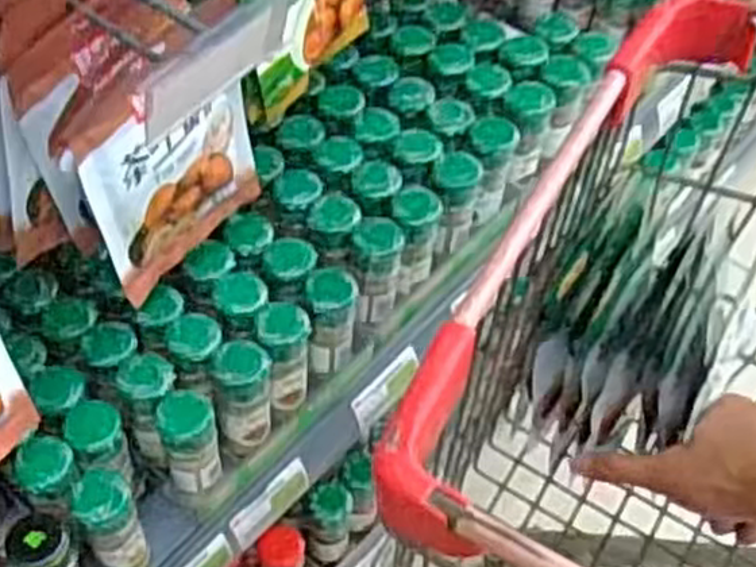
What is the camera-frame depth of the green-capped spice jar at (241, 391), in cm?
70.7
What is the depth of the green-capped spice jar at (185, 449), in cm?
68.8
